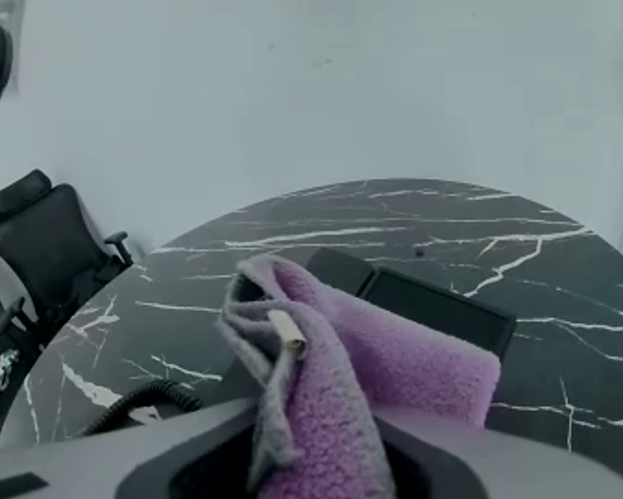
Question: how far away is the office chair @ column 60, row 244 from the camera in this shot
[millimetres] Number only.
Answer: 1128

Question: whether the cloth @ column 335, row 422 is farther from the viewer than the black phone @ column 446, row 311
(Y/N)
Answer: N.

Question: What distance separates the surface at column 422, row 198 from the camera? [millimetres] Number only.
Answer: 455

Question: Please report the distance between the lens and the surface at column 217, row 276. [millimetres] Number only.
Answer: 391

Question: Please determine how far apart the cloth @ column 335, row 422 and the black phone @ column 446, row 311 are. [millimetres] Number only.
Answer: 73

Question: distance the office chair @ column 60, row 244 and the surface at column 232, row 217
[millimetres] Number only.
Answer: 1212

